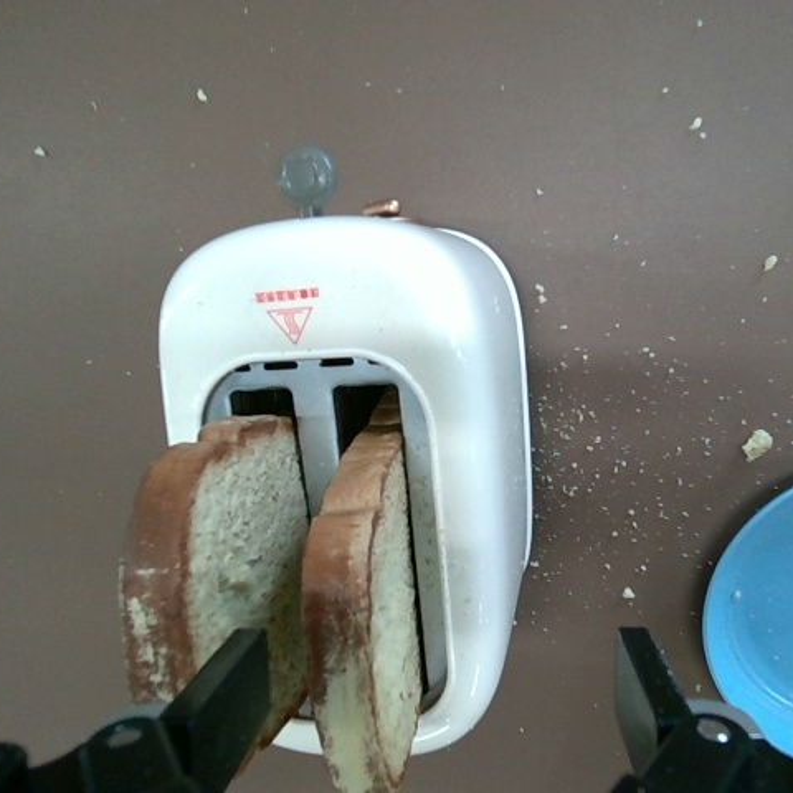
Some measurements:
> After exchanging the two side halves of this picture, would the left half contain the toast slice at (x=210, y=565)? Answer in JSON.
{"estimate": "no"}
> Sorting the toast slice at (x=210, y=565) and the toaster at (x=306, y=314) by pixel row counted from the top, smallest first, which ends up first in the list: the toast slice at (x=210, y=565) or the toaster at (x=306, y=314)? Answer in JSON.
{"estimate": "the toaster"}
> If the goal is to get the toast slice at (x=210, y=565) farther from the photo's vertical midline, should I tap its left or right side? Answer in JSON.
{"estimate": "right"}
